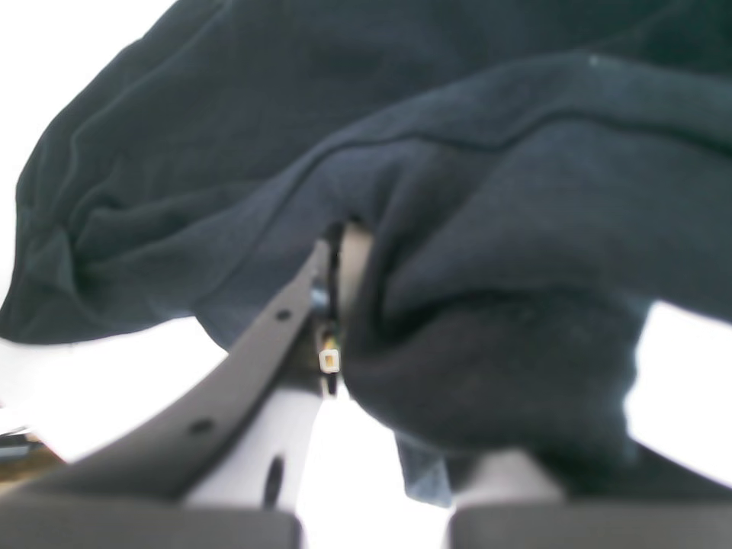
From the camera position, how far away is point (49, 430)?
0.400 m

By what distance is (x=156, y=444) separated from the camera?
51 mm

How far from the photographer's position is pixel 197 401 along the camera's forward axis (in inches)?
2.30

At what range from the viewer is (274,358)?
6.8 cm

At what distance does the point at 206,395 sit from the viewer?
0.060m

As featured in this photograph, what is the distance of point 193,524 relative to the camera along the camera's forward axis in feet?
0.125
